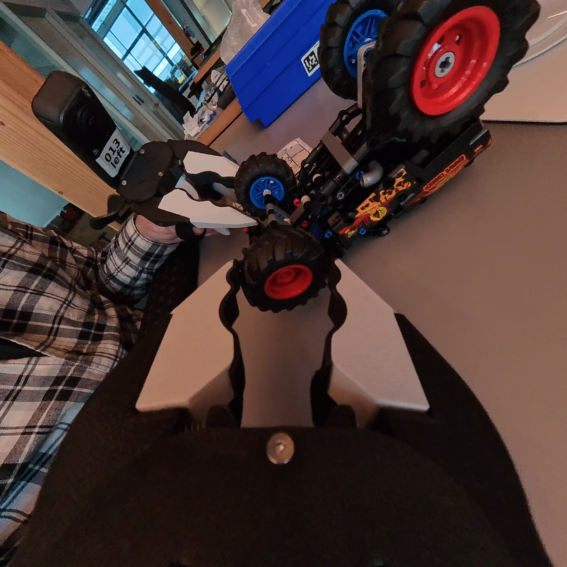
i need the depth for the spot at pixel (x=327, y=29)
Answer:
About 0.141 metres.
what is distance of the spot at pixel (x=524, y=315) to the camera
Answer:
About 0.117 metres.
Work out how far the red-hub wheel at pixel (x=285, y=276) is from the camera's viewpoint.
Answer:
About 0.143 metres.
Find the distance between the spot at pixel (x=131, y=328) and the camera.
Answer:
About 0.354 metres.
Does the spot at pixel (x=469, y=202) sit beyond the 0.4 metres mark from the camera?
Answer:
Nope.
Please compare the spot at pixel (x=91, y=60) and the spot at pixel (x=168, y=107) and say which is nearer to the camera.
Answer:
The spot at pixel (x=91, y=60).
